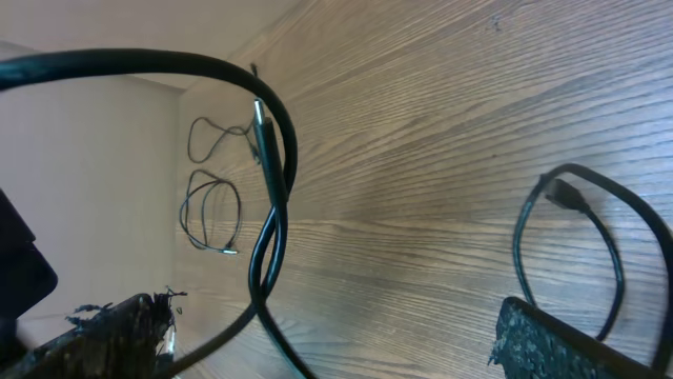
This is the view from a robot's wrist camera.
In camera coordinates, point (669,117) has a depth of 0.245m.
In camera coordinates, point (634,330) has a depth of 0.253m.
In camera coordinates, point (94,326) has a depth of 0.069m.
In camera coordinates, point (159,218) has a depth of 0.988m.
